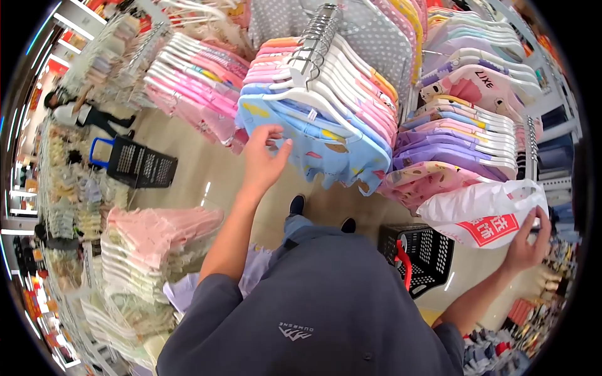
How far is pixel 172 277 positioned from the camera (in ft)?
2.15

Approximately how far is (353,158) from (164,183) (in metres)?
1.66

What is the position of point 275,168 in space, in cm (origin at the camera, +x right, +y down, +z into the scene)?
(-3.1, -3.3, 34.7)

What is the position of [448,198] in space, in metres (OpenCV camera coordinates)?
(0.407, 0.032, 0.382)

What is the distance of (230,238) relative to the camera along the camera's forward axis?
0.33m

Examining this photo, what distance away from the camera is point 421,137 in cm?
41.4

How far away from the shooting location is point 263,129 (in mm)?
343

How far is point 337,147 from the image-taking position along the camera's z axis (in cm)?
45.9

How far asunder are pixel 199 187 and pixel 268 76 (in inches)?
57.37

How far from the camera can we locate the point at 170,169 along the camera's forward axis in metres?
1.51

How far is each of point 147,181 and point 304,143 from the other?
4.694 feet

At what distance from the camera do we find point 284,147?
36.3 centimetres

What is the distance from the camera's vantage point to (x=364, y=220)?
1.35 m

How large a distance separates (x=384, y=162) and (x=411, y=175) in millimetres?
111

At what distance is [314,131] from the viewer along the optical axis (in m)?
0.46

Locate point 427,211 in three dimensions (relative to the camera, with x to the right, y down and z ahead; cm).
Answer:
(37.2, 7.0, 43.4)

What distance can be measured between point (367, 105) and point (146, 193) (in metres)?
2.06
